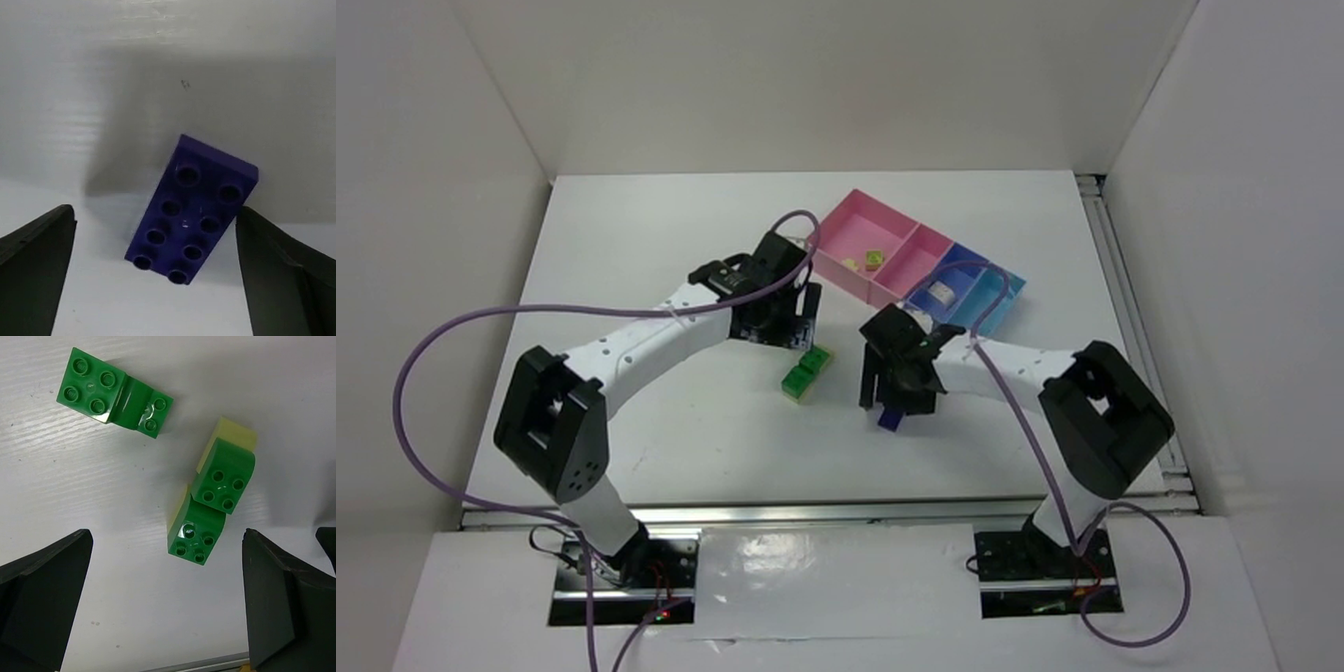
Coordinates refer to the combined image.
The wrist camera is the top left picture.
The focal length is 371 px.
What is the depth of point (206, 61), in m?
0.120
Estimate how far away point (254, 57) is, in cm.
11.6
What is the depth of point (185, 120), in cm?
13.2
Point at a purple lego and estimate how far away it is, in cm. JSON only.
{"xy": [193, 211], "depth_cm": 13.7}
